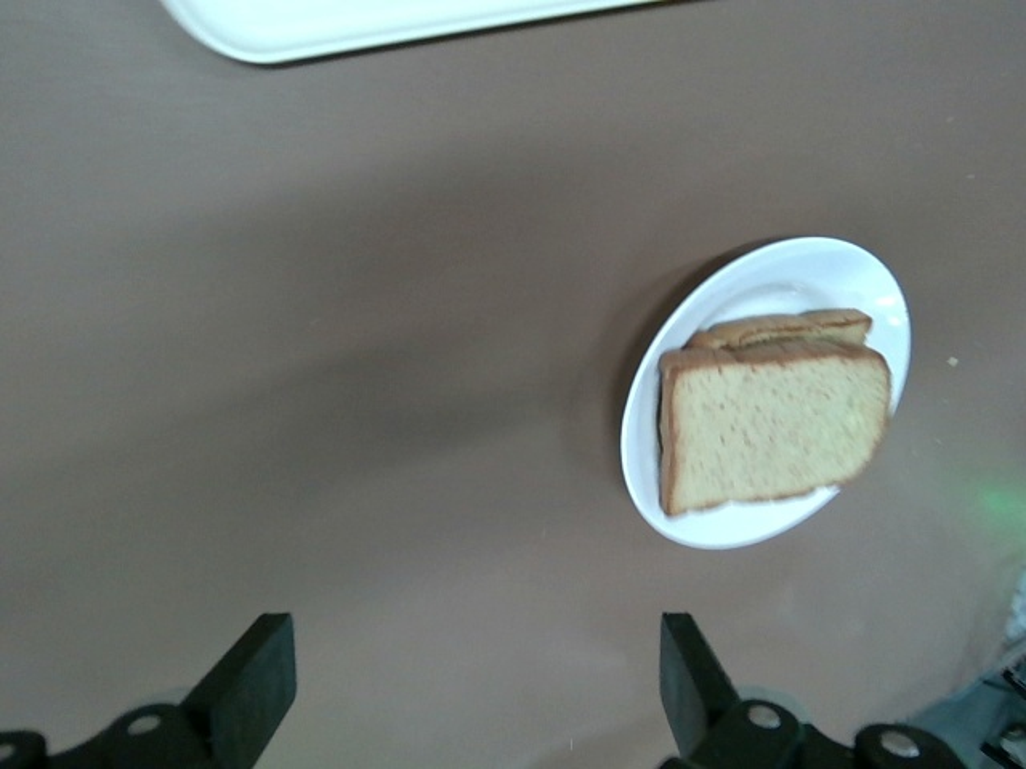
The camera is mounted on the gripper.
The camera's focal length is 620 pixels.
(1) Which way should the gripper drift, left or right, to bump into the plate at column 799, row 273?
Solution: right
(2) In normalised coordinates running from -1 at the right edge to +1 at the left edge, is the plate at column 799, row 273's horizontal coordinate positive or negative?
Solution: negative
